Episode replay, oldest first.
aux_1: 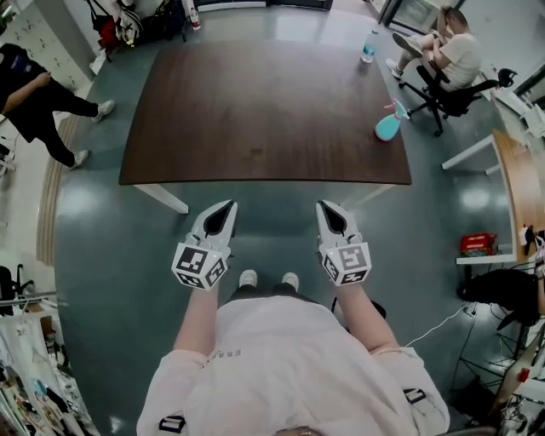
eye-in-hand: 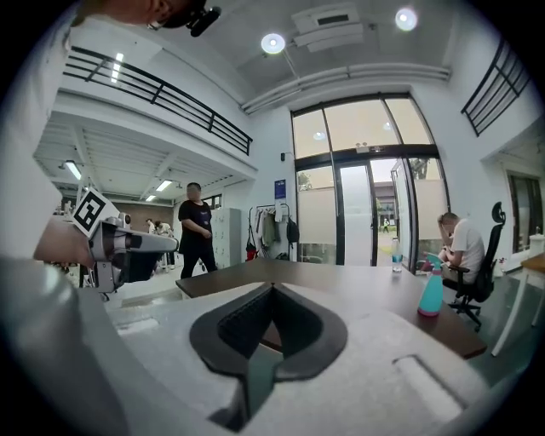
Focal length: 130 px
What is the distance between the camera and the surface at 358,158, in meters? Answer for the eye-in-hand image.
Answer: 2.32 m from the camera.
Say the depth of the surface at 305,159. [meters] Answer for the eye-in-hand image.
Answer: Looks like 2.89 m.
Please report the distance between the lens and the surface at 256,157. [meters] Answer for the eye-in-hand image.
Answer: 3.30 m, roughly.
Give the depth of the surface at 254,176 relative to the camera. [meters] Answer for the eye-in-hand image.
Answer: 3.25 m.
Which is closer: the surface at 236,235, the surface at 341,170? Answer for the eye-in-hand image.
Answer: The surface at 341,170, by the look of it.
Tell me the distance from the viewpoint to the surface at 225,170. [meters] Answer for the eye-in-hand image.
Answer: 2.62 m, roughly.
